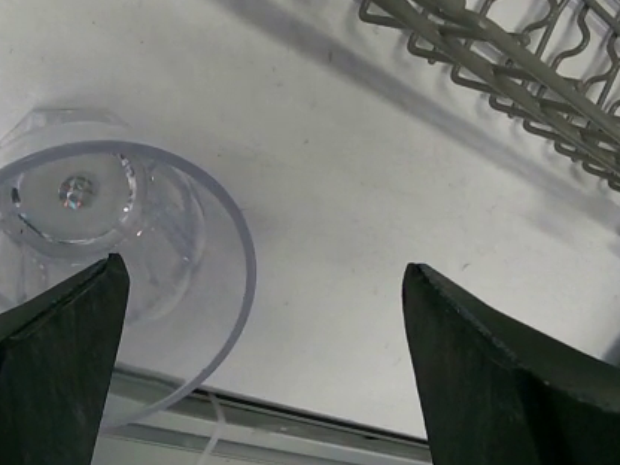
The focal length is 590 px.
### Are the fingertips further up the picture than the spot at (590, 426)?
Yes.

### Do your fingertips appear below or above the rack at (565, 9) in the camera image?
Below.

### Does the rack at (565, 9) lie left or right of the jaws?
Right.

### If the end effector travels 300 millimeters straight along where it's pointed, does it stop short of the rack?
No.

